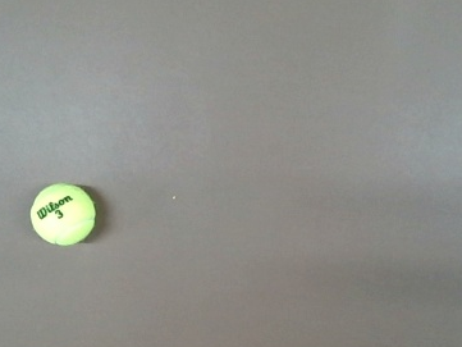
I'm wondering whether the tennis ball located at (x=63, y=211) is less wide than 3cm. No.
